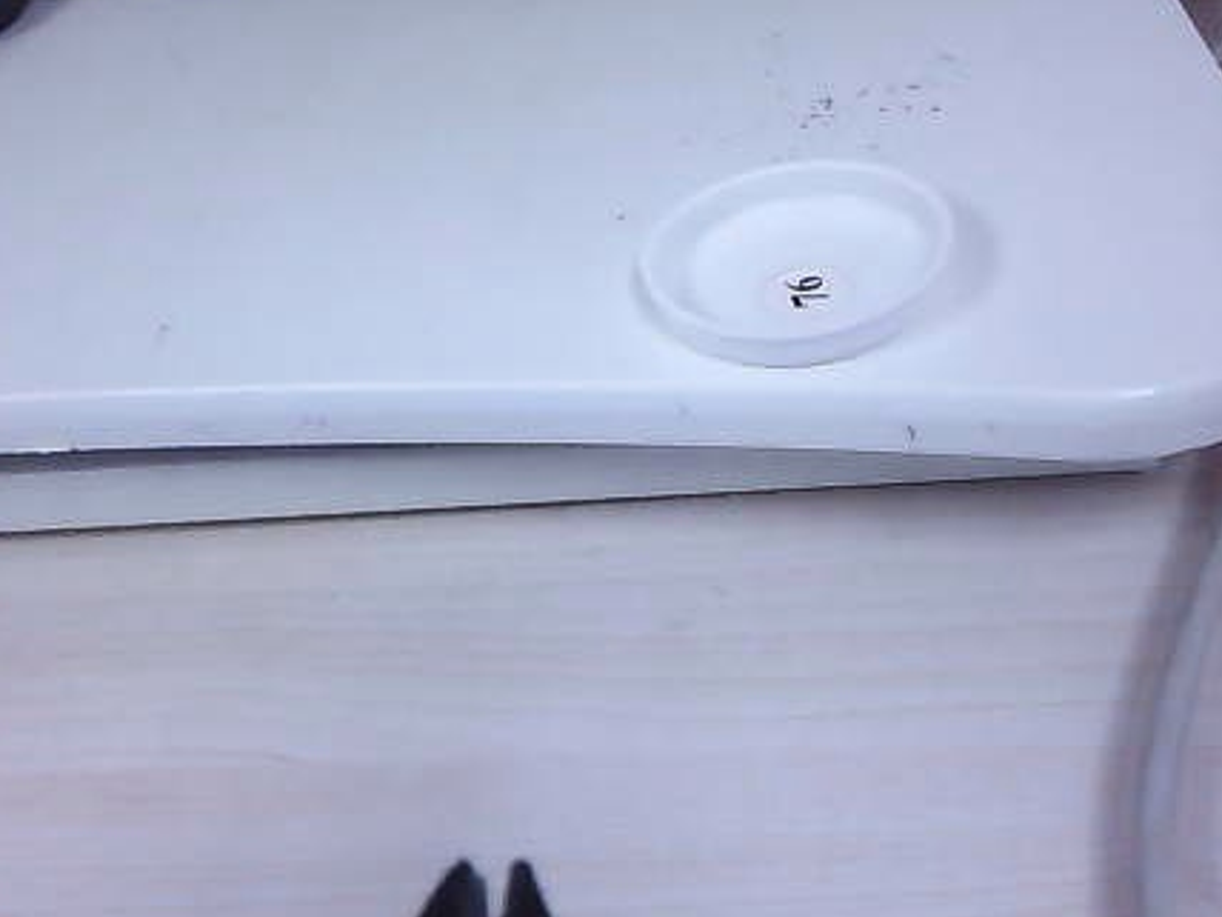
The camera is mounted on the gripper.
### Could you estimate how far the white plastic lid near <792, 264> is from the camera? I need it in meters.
About 0.285 metres.

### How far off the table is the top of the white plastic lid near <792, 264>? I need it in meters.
About 0.066 metres.

